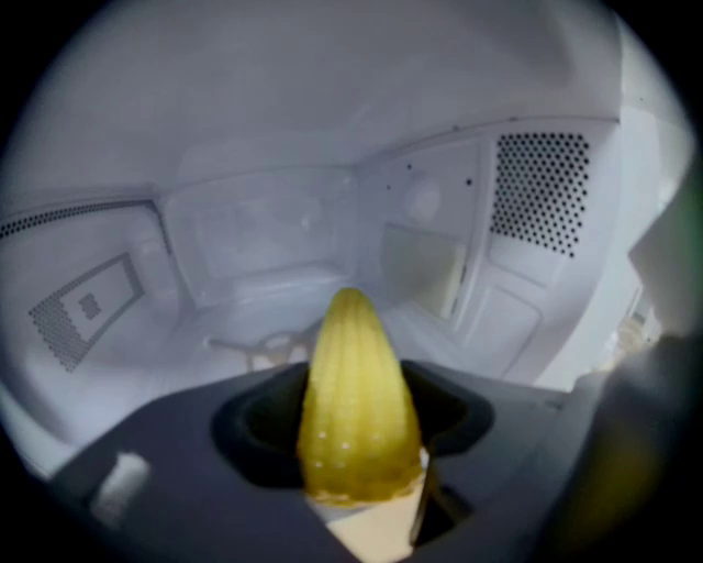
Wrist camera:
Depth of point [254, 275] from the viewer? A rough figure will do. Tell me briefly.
I'd say 22 centimeters.
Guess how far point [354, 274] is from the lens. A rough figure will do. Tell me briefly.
Estimated at 26 centimeters.
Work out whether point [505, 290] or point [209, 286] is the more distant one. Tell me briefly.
Probably point [209, 286].
